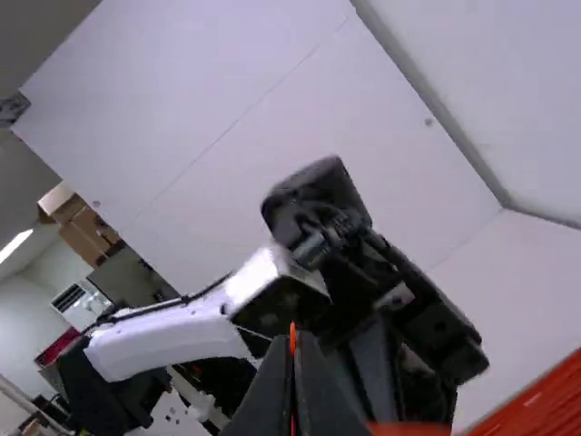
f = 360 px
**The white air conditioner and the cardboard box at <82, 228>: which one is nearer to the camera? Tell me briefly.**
That would be the cardboard box.

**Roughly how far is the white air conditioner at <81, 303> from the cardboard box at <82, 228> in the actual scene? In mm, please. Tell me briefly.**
Approximately 3014 millimeters.

